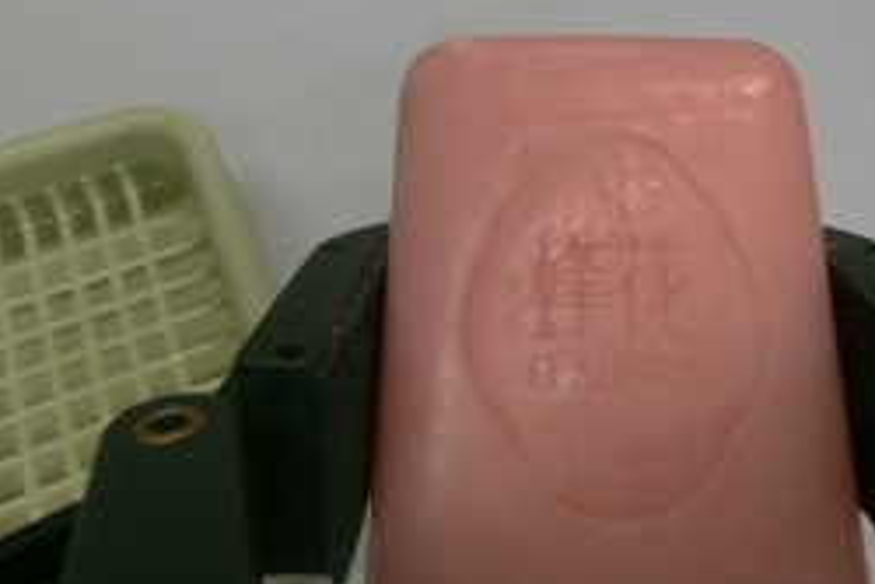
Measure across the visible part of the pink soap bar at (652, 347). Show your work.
True size: about 4.8 cm
Endpoints: (386, 347), (831, 347)
Size in the image = 831 - 386 = 445 px
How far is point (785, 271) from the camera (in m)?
0.083
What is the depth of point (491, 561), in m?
0.073
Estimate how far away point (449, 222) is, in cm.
8.4
